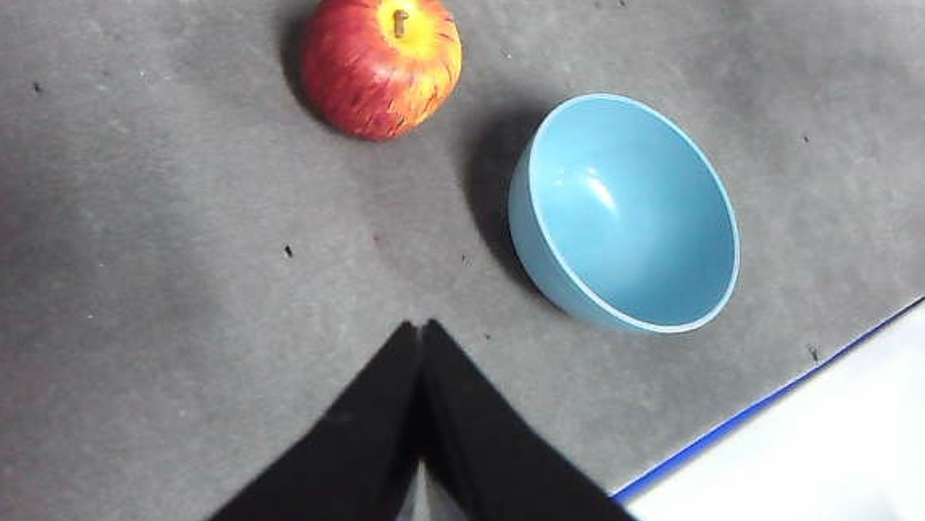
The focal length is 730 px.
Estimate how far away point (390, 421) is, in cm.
9.0
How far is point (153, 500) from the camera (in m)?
0.266
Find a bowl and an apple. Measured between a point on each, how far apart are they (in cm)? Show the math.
Bowl: pixel (622, 218), depth ≈ 40.9 cm
Apple: pixel (382, 54), depth ≈ 32.0 cm
Gap in the image plane ≈ 15.1 cm
Depth gap = 40.9 − 32.0 = 8.9 cm
Distance = √(gap in the image plane² + depth gap²) = √(15.1² + 8.9²) = 17.5 cm
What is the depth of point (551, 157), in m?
0.390
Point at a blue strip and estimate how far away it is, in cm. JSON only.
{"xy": [661, 470], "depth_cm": 36.3}
